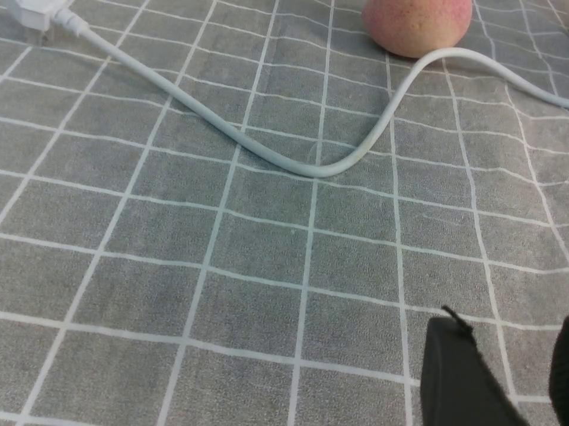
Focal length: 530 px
**How much distance separates the camera from pixel [229, 177] in meters? Roughly is fine.**
0.29

**Under 0.27 m from the camera, pixel [520, 127]?**
No

**Pixel [520, 127] to pixel [385, 375], how far in meters? Roughly is fine.**
0.24

**Does pixel [244, 350] appear deeper in the image than pixel [298, 66]?**
No

**Kindly provide the distance between pixel [298, 66] and pixel [244, 350]. Use meters. Roughly is fine.**
0.23

**what's the real distance pixel [252, 192] to pixel [527, 300]
Use meters. Roughly is fine.**
0.15

**Say the depth of pixel [252, 192]. Use meters. Roughly is fine.**
0.29

